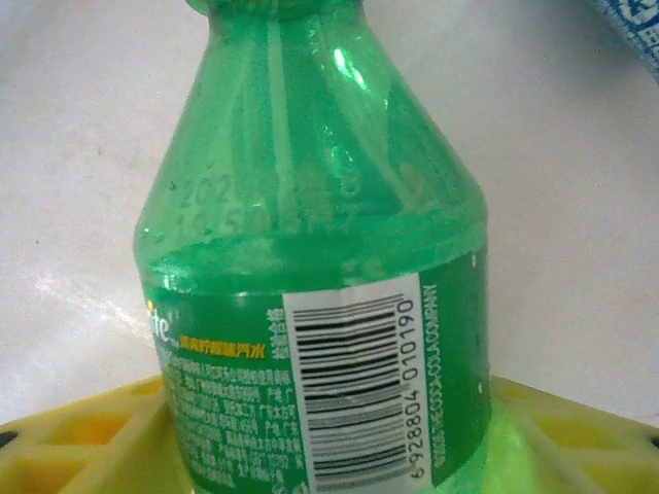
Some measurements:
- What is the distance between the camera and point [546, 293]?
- Looks like 111 millimeters.
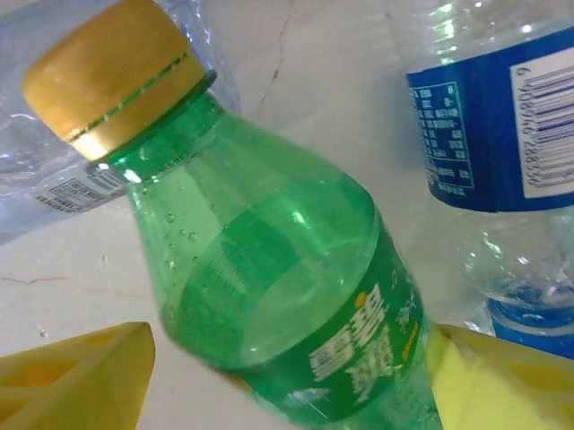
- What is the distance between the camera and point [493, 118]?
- Looks like 88 millimeters.
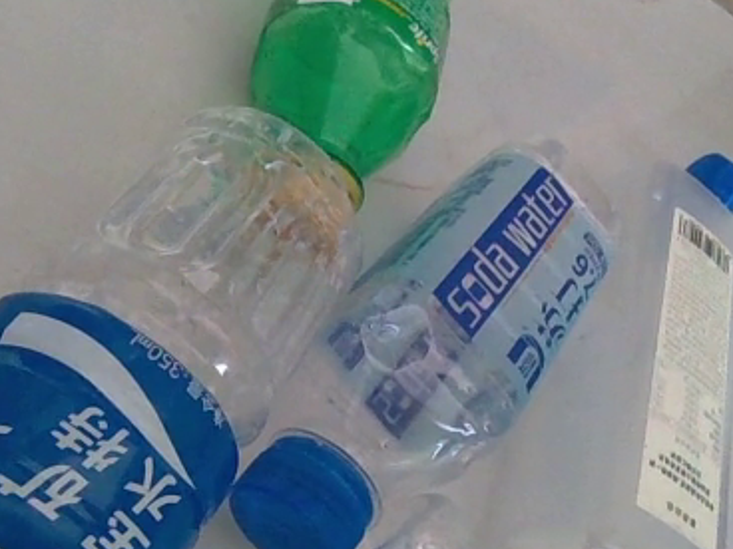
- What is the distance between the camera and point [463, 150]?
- Looks like 327 millimeters.
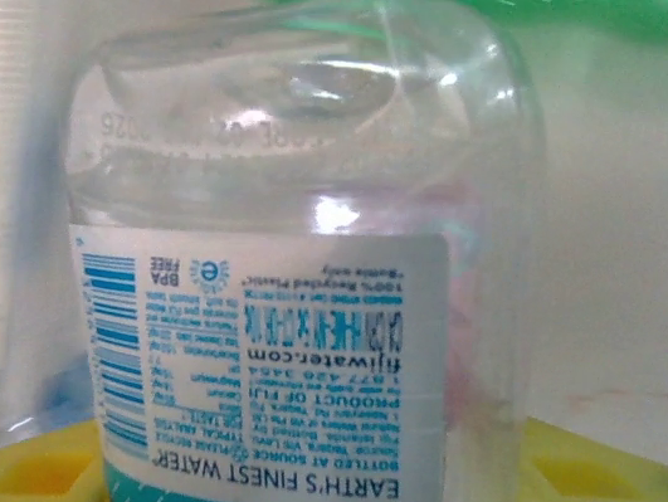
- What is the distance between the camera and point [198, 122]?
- Looks like 138 millimeters.
